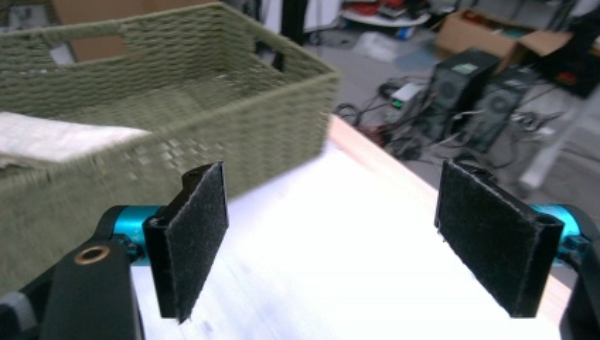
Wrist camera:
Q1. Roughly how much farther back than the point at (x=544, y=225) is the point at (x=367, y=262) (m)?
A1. Around 0.238 m.

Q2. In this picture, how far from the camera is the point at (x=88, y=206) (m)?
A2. Around 0.227 m.

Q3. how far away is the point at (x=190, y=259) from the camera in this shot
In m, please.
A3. Around 0.072 m.

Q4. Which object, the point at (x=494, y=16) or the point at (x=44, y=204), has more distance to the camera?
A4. The point at (x=494, y=16).

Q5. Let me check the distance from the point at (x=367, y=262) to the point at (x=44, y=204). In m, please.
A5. Around 0.264 m.

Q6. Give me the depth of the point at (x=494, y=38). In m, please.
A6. Around 2.038 m.

